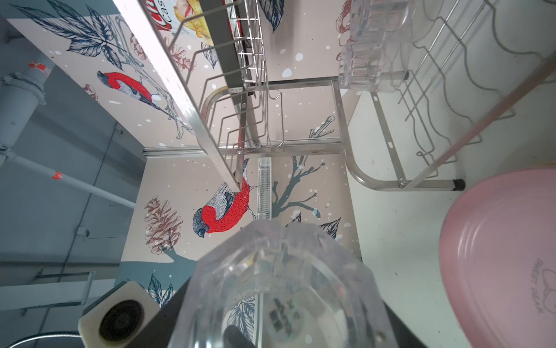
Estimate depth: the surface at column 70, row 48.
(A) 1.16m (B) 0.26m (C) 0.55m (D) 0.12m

(C) 0.55m

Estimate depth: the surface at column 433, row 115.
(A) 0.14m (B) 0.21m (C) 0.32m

(C) 0.32m

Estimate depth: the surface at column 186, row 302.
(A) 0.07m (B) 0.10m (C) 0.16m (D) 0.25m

(A) 0.07m

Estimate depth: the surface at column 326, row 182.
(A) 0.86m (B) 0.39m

(A) 0.86m

